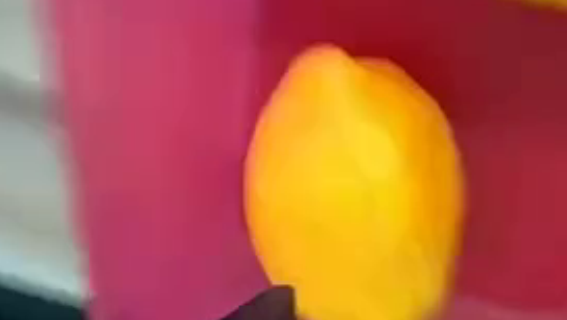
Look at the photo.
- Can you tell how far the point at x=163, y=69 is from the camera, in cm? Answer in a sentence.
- The estimated depth of the point at x=163, y=69 from the camera is 18.1 cm.
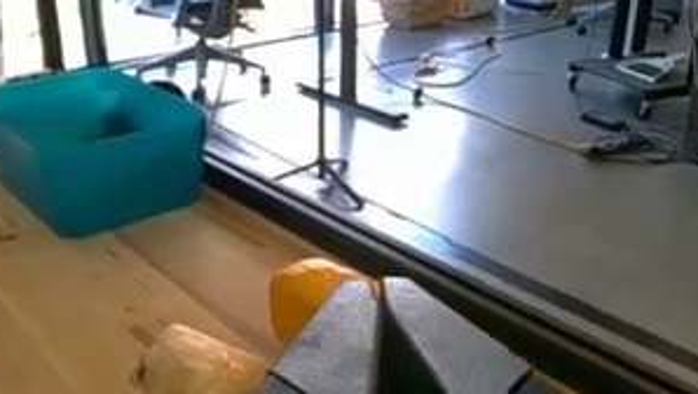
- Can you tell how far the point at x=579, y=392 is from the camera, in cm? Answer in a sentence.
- The estimated depth of the point at x=579, y=392 from the camera is 36.7 cm.
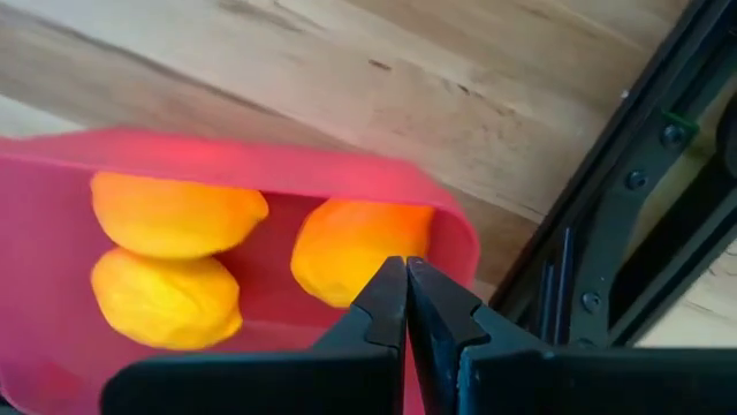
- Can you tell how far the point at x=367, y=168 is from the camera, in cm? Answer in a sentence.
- The estimated depth of the point at x=367, y=168 from the camera is 16.0 cm.
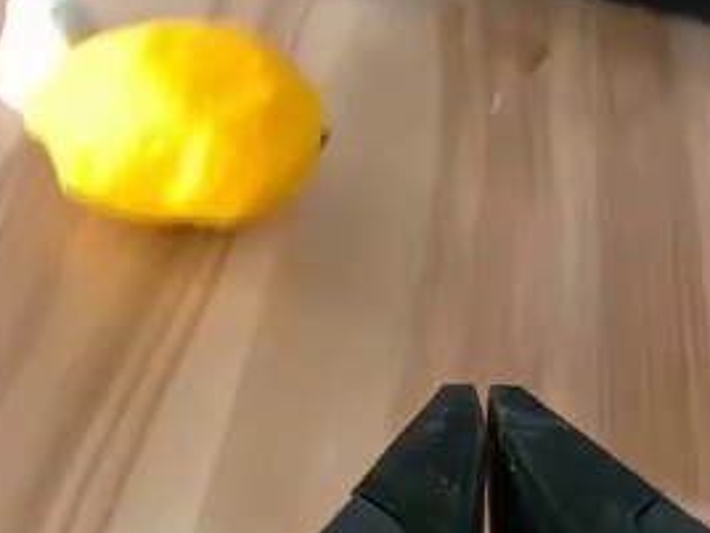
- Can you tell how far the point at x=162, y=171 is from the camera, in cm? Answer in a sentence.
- The estimated depth of the point at x=162, y=171 from the camera is 20.2 cm.
